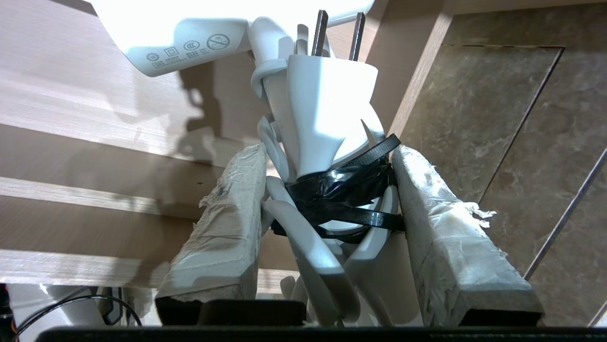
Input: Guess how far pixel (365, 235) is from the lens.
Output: Around 11.4 centimeters.
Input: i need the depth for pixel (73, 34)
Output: 35.0 centimeters or so.
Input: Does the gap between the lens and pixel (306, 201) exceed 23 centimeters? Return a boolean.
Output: False
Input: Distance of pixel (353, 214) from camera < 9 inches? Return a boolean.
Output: True
